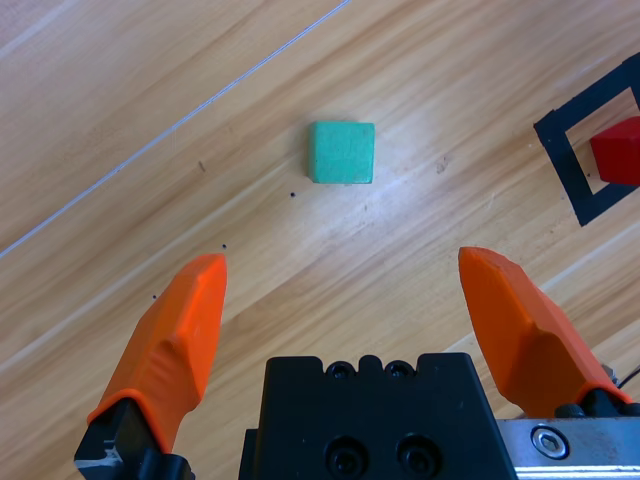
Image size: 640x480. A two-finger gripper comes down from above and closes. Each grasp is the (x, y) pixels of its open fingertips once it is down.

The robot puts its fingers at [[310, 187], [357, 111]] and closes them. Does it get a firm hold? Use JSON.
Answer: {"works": true}

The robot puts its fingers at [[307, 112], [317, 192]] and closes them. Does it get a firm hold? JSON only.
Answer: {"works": true}

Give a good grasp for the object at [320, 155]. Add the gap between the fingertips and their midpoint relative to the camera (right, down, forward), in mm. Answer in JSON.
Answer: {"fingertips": [[293, 152], [379, 152]], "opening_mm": 64, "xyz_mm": [13, -67, 290]}

